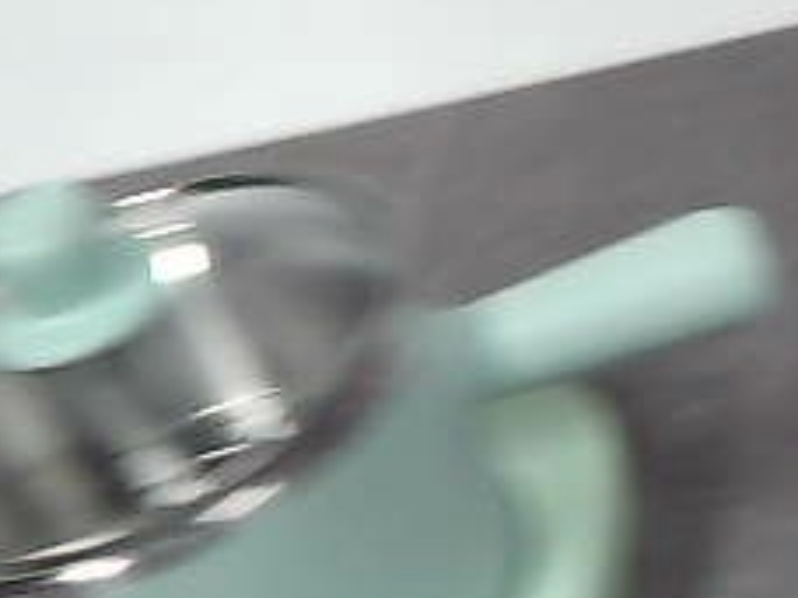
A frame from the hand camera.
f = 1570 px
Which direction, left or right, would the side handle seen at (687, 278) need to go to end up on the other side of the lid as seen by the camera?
left

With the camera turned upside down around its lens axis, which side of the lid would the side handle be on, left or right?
left

